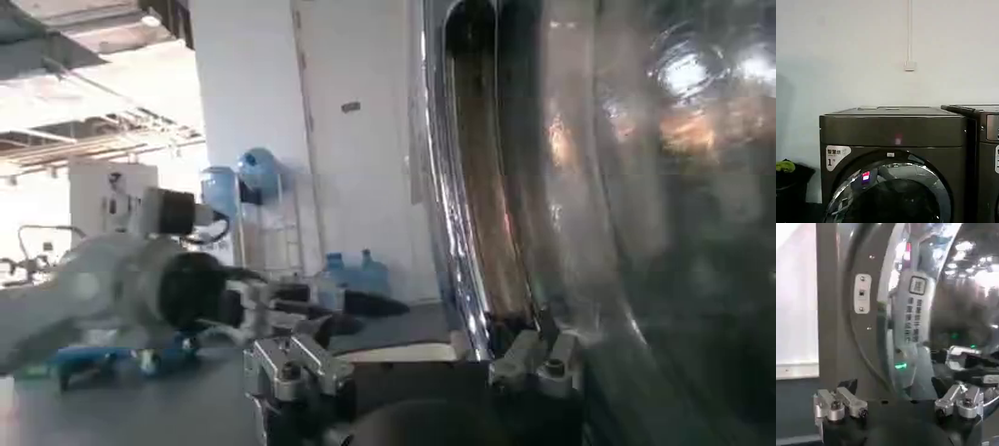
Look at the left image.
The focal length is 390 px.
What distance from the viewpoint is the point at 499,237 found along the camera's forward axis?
0.638 ft
